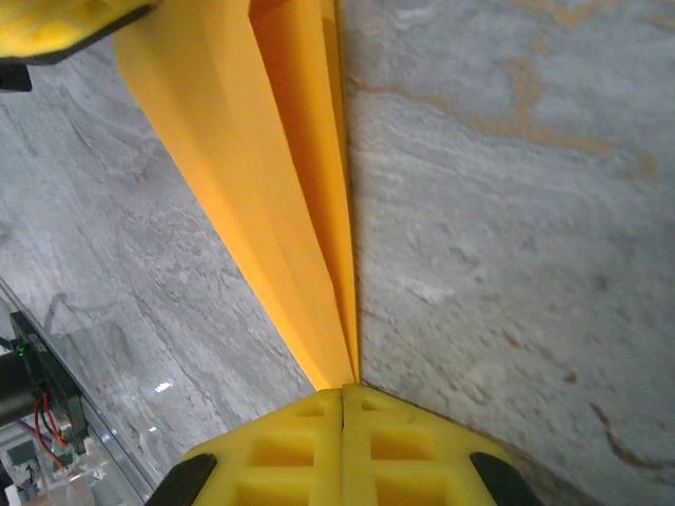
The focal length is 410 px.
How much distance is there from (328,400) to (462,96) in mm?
61

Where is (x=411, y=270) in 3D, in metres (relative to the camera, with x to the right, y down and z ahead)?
(0.013, 0.003, 0.075)

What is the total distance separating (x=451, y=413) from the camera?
77 millimetres

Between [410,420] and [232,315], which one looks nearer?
[410,420]

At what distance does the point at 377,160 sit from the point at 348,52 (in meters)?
0.020

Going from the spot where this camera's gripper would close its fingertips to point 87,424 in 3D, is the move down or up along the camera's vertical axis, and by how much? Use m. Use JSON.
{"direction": "down", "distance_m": 0.109}

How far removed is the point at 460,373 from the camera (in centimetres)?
7.3

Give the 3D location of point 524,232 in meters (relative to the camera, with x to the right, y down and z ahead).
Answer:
(0.027, -0.003, 0.060)

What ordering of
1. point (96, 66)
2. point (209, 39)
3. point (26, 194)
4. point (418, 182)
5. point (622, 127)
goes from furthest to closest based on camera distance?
point (26, 194)
point (96, 66)
point (209, 39)
point (418, 182)
point (622, 127)

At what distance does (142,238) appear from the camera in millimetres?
159

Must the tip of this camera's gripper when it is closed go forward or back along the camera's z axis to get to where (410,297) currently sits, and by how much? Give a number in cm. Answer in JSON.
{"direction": "back", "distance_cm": 1.7}

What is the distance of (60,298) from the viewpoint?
29.3 cm

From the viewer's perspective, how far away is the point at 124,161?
0.503 ft

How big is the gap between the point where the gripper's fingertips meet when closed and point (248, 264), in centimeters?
4.5

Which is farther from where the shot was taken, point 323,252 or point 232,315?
point 232,315

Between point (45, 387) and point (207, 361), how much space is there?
0.334 metres

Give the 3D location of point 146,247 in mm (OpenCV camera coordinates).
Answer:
(-75, -2, 159)

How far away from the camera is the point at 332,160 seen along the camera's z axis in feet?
0.264

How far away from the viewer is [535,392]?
6.4cm

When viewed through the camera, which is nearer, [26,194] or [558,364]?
[558,364]

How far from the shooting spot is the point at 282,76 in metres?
0.085

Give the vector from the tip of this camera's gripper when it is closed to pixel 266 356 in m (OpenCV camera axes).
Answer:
(-0.022, -0.006, 0.024)

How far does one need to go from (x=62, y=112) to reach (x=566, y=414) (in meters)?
0.226

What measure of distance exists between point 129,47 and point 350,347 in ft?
0.380

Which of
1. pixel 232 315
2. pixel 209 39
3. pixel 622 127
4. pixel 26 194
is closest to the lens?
pixel 622 127

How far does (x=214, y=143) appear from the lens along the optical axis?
0.110m

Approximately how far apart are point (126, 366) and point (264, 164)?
0.174 metres
